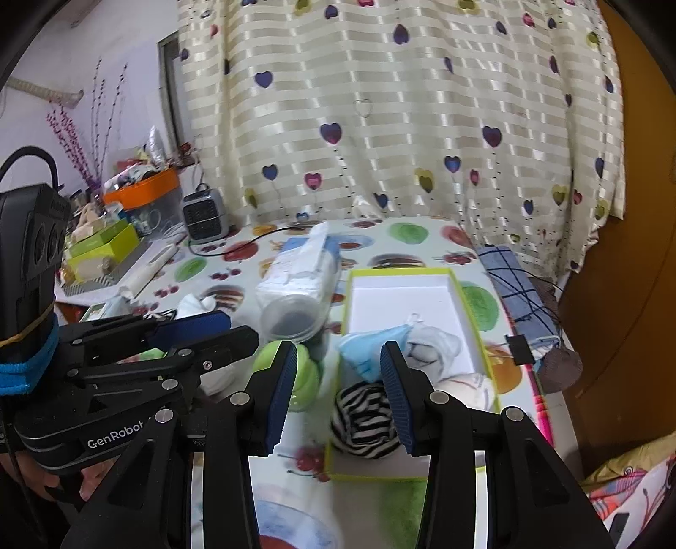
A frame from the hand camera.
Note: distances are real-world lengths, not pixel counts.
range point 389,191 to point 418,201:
3.6 inches
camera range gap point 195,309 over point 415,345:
4.2 inches
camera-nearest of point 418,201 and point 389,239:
point 389,239
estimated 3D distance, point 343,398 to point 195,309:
9.8 inches
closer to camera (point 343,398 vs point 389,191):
point 343,398
